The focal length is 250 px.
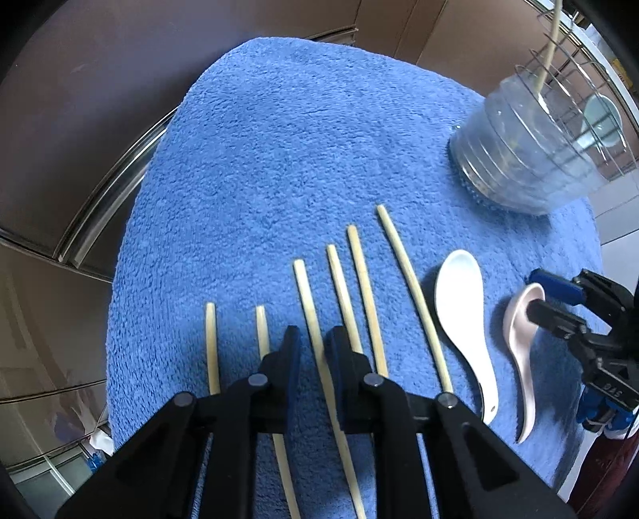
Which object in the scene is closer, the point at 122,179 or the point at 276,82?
the point at 276,82

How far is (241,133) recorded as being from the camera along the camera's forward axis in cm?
14.4

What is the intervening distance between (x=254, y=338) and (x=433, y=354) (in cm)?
10.7

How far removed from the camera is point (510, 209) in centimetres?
14.9

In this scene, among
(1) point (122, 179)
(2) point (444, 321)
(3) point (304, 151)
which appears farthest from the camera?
(1) point (122, 179)

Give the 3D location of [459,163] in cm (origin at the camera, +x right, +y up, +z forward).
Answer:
(10.9, 8.0, 15.2)

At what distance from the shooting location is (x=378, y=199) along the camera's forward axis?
5.89 inches

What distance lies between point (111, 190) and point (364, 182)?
9.34 inches

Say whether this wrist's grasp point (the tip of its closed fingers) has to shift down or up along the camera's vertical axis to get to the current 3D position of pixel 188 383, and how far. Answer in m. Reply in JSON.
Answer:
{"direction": "down", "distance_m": 0.032}

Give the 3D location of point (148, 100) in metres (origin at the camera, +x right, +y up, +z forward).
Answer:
(-0.154, 0.155, 0.145)

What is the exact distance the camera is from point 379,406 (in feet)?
0.215

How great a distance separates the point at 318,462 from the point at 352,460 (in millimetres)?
21

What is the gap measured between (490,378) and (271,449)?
0.481 ft

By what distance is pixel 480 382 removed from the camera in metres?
0.121

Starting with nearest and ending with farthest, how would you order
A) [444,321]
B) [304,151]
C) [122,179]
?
[444,321] → [304,151] → [122,179]

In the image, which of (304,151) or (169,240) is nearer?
(169,240)

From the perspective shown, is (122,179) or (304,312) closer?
(304,312)

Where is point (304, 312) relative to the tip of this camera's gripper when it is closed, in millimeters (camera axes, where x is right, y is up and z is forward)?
(-6, 10, 4)

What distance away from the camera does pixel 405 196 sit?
0.153 m

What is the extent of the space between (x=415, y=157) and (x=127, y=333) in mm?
231

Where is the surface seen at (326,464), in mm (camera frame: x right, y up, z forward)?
(6, -120, 115)

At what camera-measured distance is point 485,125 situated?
11.3 centimetres

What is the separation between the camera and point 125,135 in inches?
5.89

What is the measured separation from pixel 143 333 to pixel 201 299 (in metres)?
0.046

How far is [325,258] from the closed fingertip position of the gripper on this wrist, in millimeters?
42

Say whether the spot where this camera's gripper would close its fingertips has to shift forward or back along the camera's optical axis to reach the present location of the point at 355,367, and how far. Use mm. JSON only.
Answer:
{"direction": "back", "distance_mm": 46}

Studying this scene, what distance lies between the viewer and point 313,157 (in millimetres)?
149
